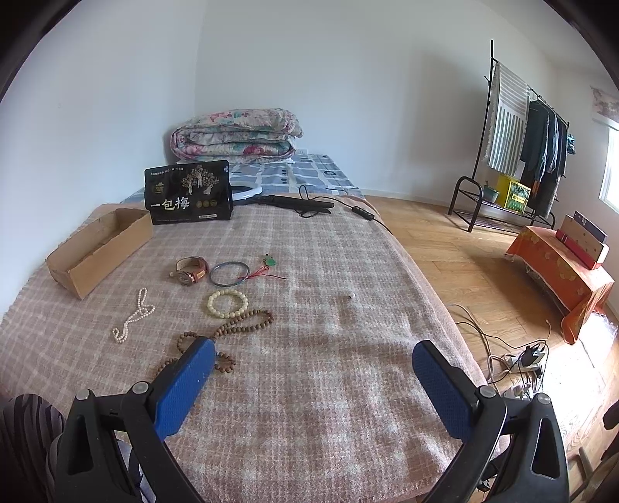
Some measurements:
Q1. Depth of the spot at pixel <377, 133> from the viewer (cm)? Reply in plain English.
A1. Depth: 159 cm.

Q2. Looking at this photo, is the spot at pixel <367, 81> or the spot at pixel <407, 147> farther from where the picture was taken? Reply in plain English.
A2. That's the spot at pixel <407, 147>.

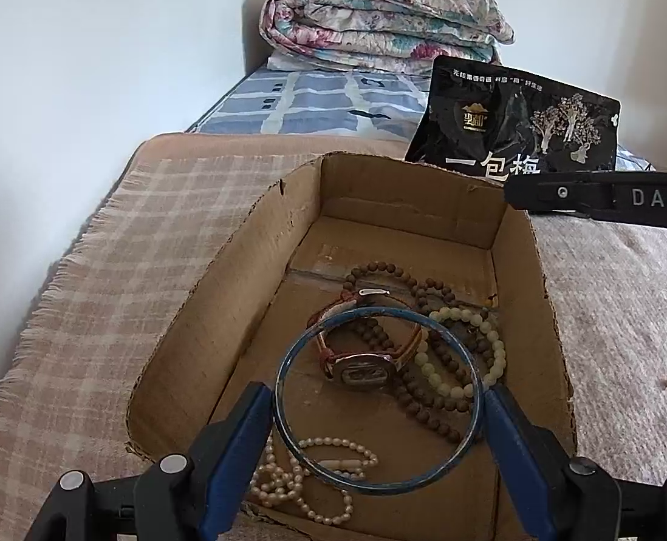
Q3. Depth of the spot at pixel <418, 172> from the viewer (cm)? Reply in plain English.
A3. Depth: 29 cm.

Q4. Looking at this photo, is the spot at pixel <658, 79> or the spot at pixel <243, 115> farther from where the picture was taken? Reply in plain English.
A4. That's the spot at pixel <658, 79>.

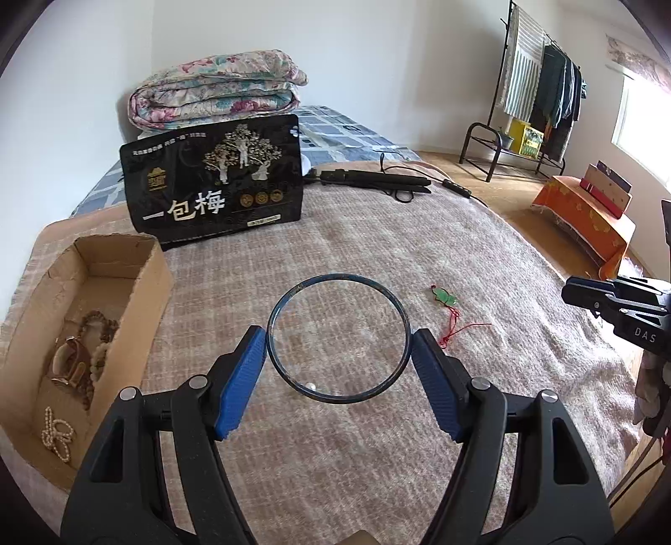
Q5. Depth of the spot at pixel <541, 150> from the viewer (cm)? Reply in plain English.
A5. Depth: 170 cm.

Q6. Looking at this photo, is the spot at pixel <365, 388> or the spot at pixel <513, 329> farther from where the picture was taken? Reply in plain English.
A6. That's the spot at pixel <513, 329>.

